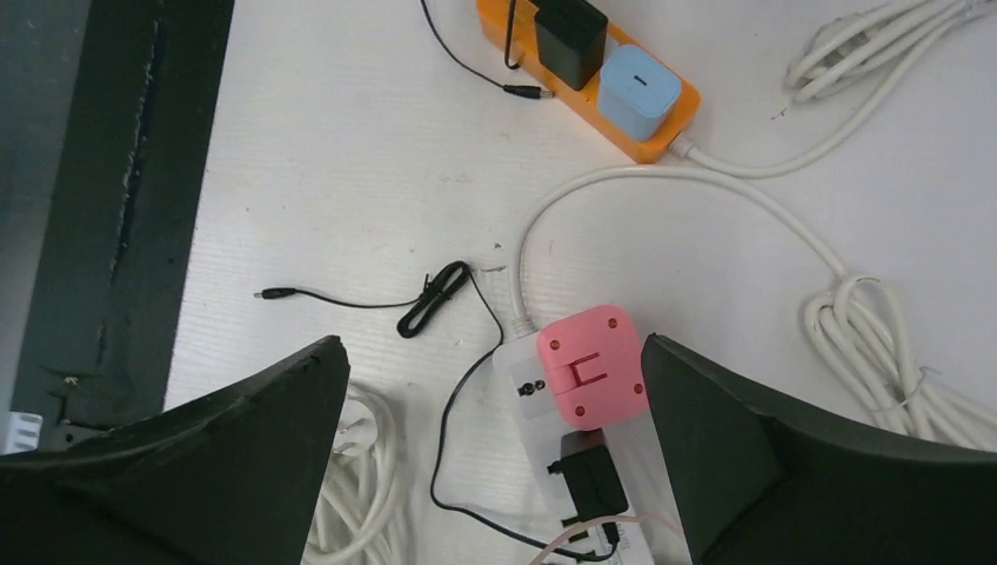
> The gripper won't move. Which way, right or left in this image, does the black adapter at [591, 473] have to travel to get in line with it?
left
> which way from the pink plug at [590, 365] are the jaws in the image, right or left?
left
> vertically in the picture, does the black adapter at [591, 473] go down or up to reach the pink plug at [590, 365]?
up
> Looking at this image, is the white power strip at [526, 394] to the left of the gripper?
no
